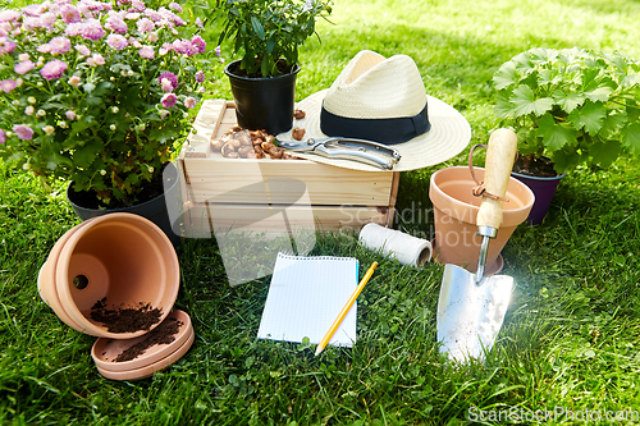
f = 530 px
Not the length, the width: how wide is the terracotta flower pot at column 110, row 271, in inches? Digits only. 6.7
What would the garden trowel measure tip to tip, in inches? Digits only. 12.5
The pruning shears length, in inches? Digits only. 7.7
